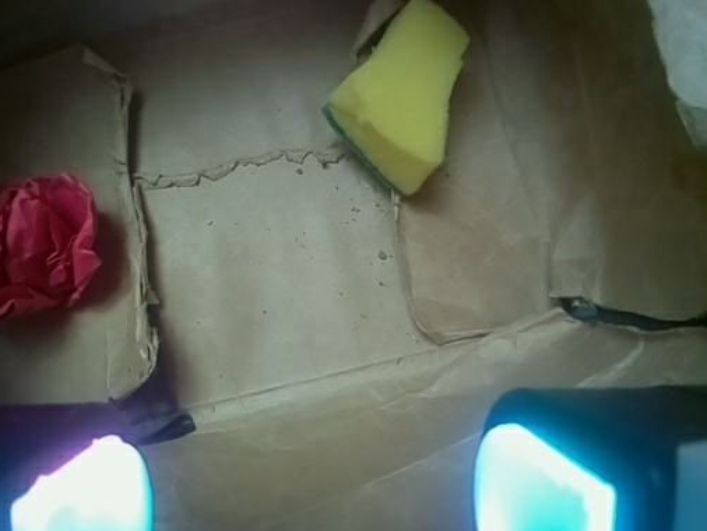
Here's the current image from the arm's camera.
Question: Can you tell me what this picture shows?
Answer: A yellow sponge with a green underside and a crumpled ball of red paper lie on worn, torn brown cardboard, with two glowing gripper fingers at the bottom edge.

Question: distance camera point <241, 151>
In centimetres, please.
Answer: About 19.1 cm from the camera.

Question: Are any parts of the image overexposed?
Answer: Yes, the glowing gripper tips

Question: Which is closer: the green sponge @ <401, 88>, point <351, 229>?
Answer: The nearer one is the green sponge @ <401, 88>.

Question: What is the depth value of point <194, 42>? In centimetres, please.
Answer: Roughly 19.6 cm.

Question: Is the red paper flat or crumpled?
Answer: Crumpled into a ball

